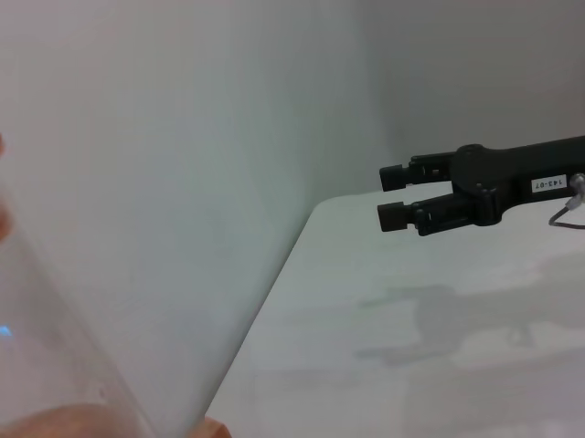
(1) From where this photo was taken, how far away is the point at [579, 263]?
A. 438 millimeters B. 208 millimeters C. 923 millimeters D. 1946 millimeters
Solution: A
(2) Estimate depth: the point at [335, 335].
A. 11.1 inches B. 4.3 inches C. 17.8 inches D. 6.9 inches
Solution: C
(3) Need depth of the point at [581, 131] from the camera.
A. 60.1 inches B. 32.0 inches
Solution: B
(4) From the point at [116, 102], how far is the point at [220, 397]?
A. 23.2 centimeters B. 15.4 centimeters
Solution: A
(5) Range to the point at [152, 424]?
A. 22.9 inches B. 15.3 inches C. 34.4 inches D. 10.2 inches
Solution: B
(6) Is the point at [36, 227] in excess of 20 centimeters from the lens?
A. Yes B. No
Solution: A
